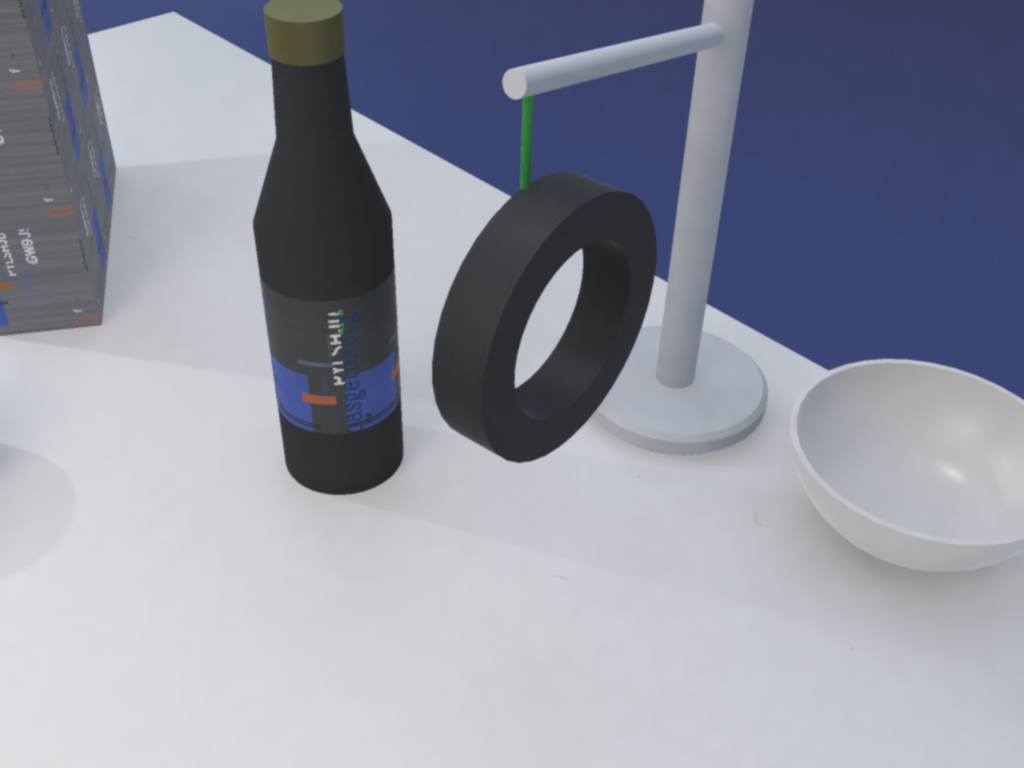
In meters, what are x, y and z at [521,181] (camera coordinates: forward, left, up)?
(0.416, -0.003, 0.074)

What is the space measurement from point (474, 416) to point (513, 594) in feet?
0.410

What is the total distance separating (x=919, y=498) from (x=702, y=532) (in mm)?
111

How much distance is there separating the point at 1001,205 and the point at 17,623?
7.511 ft

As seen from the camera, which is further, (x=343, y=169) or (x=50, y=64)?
(x=50, y=64)

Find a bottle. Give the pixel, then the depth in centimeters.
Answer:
(326,266), 47.6 centimeters

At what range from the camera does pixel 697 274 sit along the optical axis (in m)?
0.562

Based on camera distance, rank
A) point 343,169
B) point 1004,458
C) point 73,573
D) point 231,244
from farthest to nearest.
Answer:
point 231,244, point 1004,458, point 73,573, point 343,169

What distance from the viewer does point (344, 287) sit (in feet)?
1.590

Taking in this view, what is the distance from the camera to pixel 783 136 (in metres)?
2.589

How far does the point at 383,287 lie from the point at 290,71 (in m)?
0.104

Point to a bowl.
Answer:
(914, 462)

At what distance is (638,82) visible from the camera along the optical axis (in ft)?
9.190

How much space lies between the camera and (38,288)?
2.095 ft

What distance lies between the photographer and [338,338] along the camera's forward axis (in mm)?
500

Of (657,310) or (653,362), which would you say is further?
(657,310)

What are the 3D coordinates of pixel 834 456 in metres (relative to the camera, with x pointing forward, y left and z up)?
(0.570, -0.161, -0.036)

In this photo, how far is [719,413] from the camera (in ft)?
1.942

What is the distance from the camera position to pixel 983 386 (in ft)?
1.840
